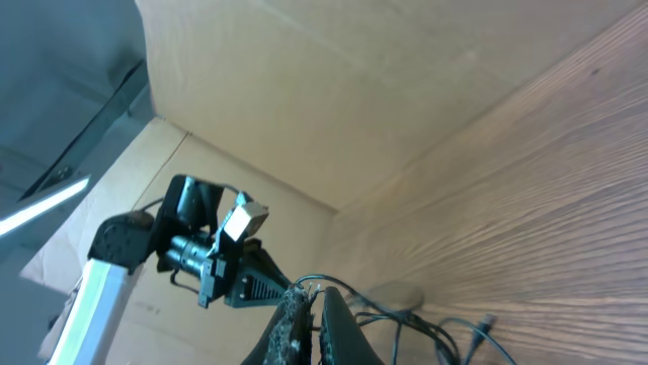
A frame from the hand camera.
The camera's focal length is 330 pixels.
Need depth of the spot at (x=376, y=273) from the camera. 74.9 cm
what depth is the spot at (x=23, y=160) at 311.5 cm
Identify the one closer to the camera: the spot at (x=295, y=22) or the spot at (x=258, y=246). the spot at (x=258, y=246)
So how far is the spot at (x=258, y=246) from the spot at (x=376, y=273)? 39.7 cm
Which is the closer of the two, the spot at (x=254, y=53) or the spot at (x=112, y=256)? the spot at (x=112, y=256)
The spot at (x=275, y=50) is less than 40 cm from camera, true? no
